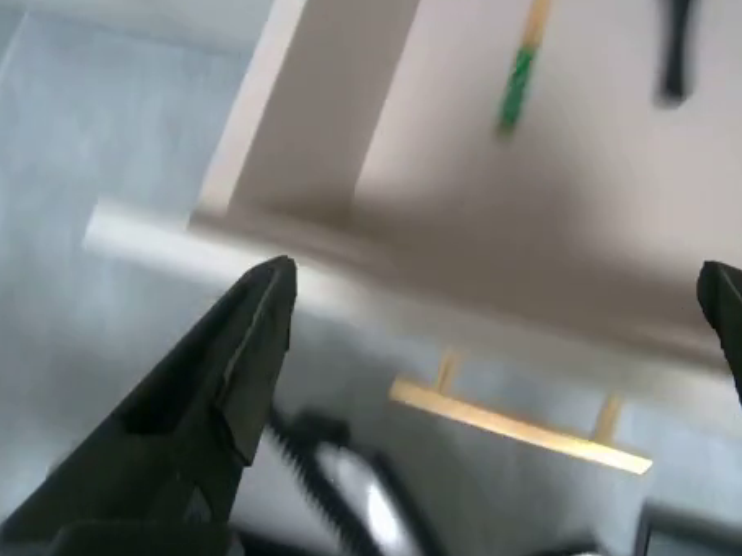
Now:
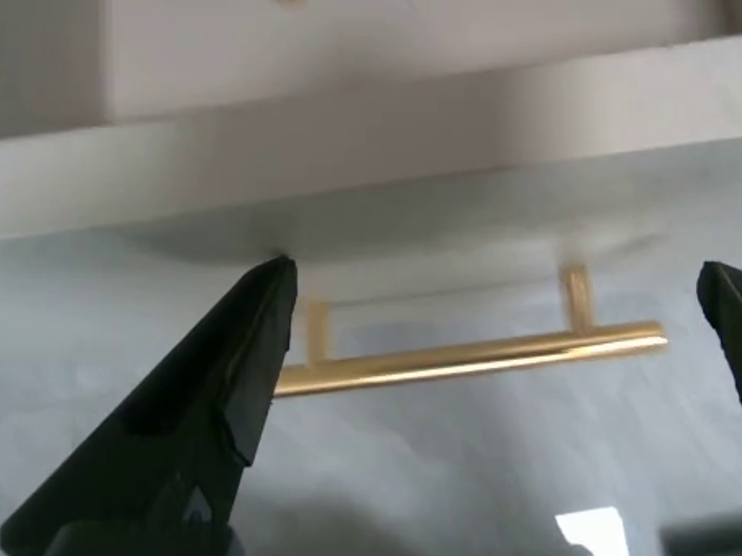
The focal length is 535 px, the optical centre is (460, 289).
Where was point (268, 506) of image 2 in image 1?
[345, 336]
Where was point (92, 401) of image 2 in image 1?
hidden
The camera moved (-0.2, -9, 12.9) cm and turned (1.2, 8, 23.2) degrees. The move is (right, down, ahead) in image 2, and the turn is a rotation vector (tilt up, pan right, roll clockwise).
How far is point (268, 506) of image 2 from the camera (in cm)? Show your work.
Same point in image 1: (345, 336)
Lens distortion: small
Without the rotation = (345, 336) rotated by (-1.2, -8, -23.2) degrees = (297, 408)
Disparity in y = 408 - 506 = -98 px
Pixels from centre = 408 - 289 = 119 px
Depth = (focal length × move down - pixels from centre × move ahead) / disparity = (535 × (-9) - 119 × 12.9) / (-98) = (-4815 - 1535.1) / (-98) = -6350.1 / (-98) = 64.8 cm
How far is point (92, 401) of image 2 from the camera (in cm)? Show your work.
Same point in image 1: hidden, so can't triangulate
Depth ≈ 67.8 cm
